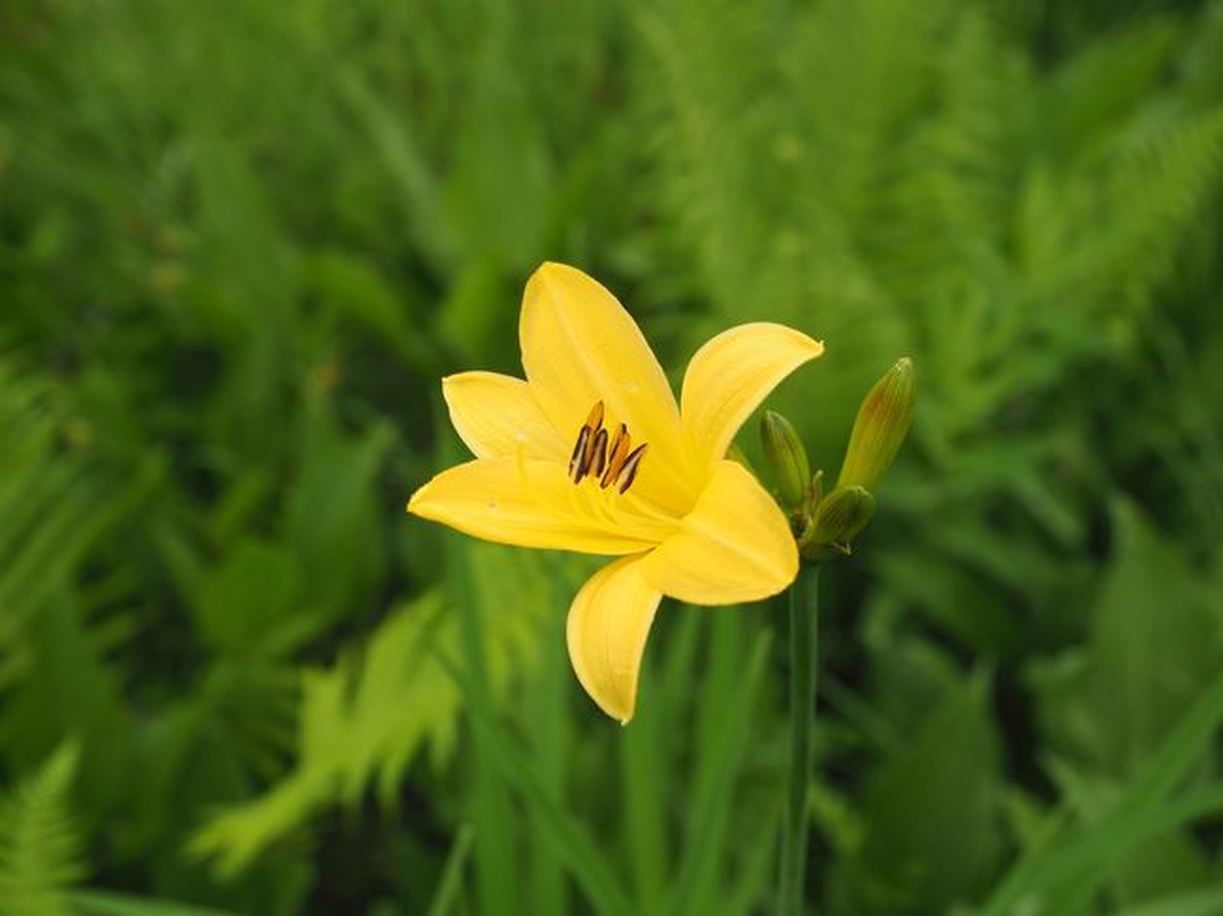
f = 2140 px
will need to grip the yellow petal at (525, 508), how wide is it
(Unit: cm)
1.8
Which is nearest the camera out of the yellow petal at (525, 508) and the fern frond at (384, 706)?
yellow petal
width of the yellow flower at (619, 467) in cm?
8.2
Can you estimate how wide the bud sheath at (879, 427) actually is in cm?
1.0
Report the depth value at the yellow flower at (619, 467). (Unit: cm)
44.3
